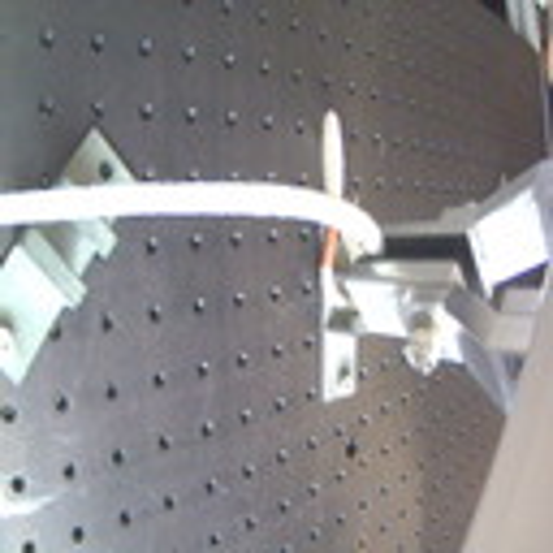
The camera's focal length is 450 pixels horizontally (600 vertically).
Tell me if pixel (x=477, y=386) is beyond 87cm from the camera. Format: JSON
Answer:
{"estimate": false}
